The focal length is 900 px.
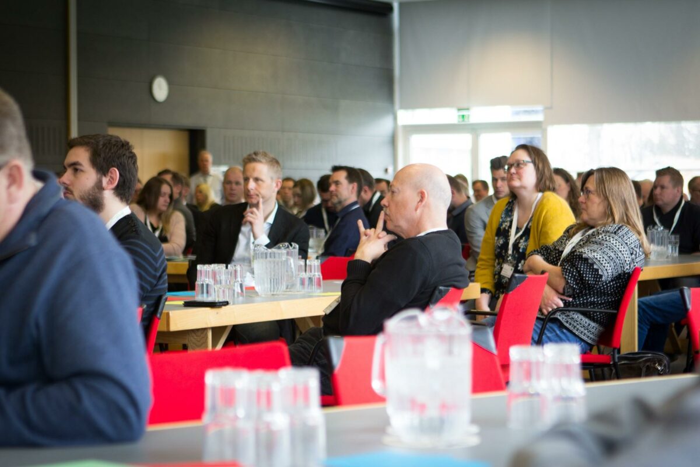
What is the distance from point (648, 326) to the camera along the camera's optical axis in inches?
242

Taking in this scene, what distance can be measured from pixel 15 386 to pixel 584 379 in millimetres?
4885

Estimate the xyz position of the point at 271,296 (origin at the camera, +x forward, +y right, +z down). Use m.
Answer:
(4.47, -0.39, 0.31)

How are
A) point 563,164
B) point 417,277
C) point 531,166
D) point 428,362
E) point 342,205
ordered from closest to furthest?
point 428,362
point 417,277
point 531,166
point 342,205
point 563,164

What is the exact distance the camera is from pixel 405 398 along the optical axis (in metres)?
1.43

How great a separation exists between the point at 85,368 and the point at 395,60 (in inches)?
598

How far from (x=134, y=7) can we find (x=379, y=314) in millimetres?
10453

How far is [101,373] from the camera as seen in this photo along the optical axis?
1430mm

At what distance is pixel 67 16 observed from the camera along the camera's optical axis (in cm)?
1177

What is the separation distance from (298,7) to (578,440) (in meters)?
14.4

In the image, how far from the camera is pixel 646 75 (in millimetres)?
14602

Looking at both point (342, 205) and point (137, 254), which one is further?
point (342, 205)

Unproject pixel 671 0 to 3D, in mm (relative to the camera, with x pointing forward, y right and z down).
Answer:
(14344, 5130, -3716)

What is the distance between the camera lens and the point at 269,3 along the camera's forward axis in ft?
47.2

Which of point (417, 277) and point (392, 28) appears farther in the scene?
point (392, 28)

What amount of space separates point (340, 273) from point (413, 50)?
440 inches

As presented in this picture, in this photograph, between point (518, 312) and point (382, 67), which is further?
point (382, 67)

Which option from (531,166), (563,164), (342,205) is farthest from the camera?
(563,164)

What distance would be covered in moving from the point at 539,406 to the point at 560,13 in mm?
14551

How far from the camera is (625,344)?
18.1ft

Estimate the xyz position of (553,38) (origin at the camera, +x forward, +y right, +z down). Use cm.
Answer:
(1522, 344, -329)

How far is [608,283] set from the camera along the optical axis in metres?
4.54

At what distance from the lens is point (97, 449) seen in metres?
1.42
